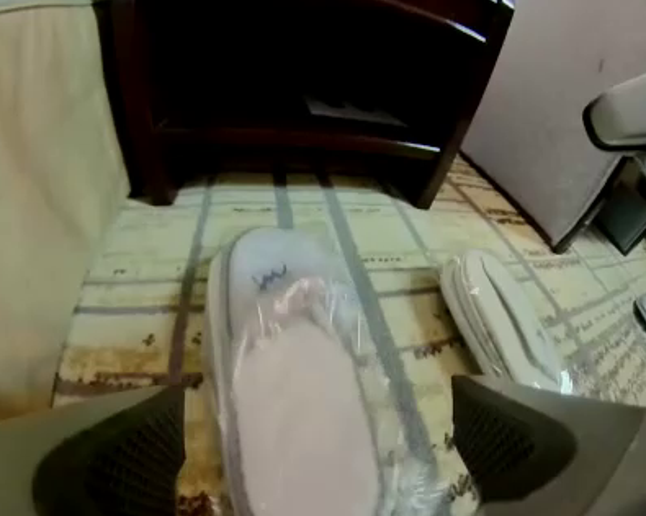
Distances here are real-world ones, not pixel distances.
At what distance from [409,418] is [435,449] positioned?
0.040 m

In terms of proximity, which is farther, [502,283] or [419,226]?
[419,226]

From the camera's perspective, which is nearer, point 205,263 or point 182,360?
point 182,360

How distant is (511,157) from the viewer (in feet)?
1.878

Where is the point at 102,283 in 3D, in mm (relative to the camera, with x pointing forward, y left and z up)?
(247, 277, -31)

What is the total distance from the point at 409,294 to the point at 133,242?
1.279ft

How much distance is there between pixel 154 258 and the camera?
289 millimetres

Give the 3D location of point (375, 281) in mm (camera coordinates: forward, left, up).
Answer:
(317, -68, -31)

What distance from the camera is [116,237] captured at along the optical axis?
0.987ft

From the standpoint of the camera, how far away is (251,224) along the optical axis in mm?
354

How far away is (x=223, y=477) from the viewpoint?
153mm

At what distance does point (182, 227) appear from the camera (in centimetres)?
33.4

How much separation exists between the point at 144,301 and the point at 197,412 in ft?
0.468

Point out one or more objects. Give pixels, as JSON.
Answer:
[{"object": "plastic-wrapped oval slipper", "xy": [295, 389]}]

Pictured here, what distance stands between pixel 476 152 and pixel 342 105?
51.9cm

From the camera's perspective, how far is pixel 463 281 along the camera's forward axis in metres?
0.263

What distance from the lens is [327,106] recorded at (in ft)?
1.453
